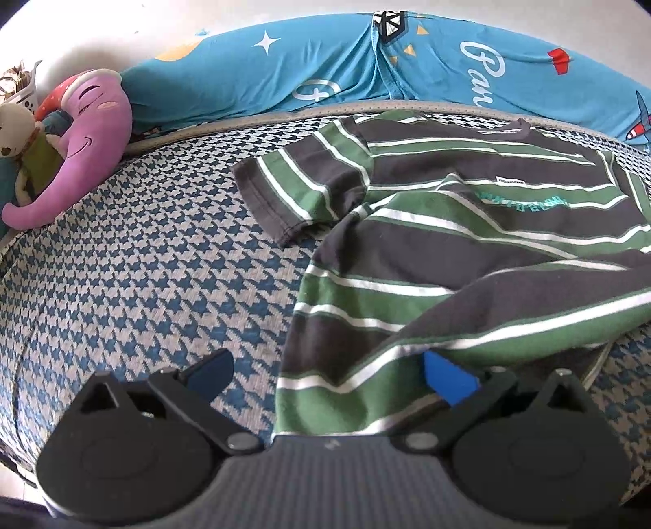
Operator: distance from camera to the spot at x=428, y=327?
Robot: Approx. 14.4 cm.
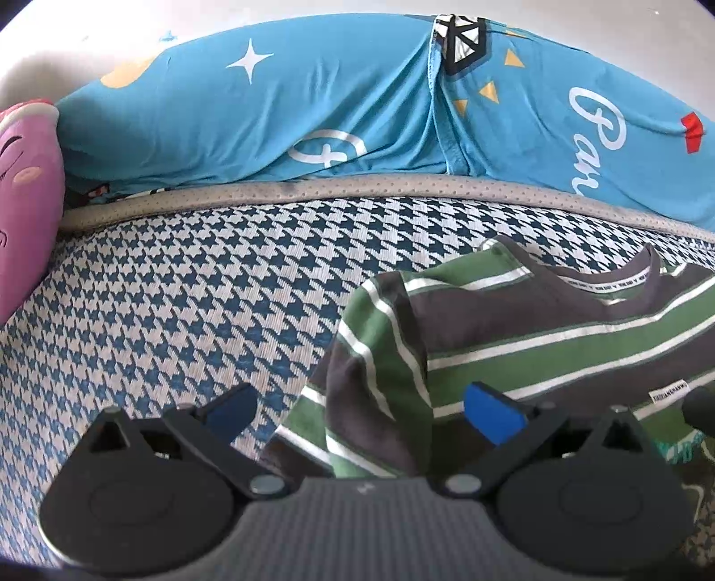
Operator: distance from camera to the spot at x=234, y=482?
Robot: Approx. 5.9 cm.
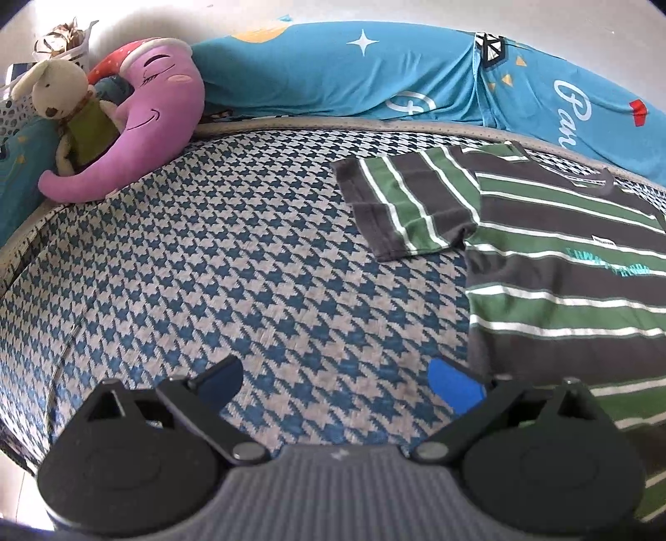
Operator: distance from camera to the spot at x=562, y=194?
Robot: Approx. 30.2 cm.
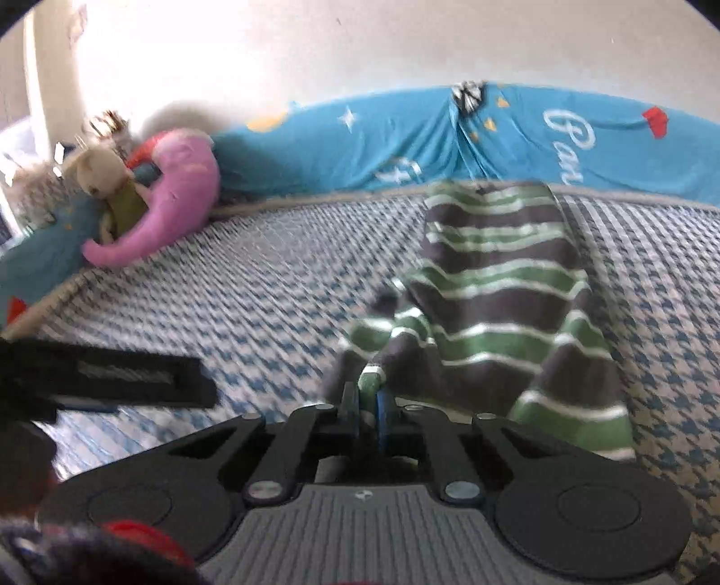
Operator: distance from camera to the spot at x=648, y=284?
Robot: Approx. 22.8 cm.
